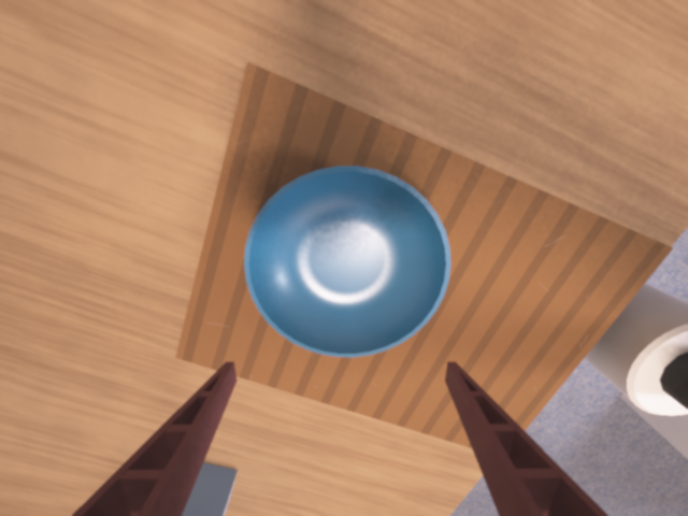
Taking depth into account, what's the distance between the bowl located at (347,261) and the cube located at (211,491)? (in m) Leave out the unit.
0.249
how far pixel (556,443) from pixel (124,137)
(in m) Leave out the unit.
1.688
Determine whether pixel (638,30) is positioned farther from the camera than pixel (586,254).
No.
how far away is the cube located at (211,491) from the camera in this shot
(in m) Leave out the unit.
0.277
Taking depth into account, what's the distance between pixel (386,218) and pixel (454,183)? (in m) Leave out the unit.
0.050
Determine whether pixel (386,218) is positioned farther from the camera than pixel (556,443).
No.
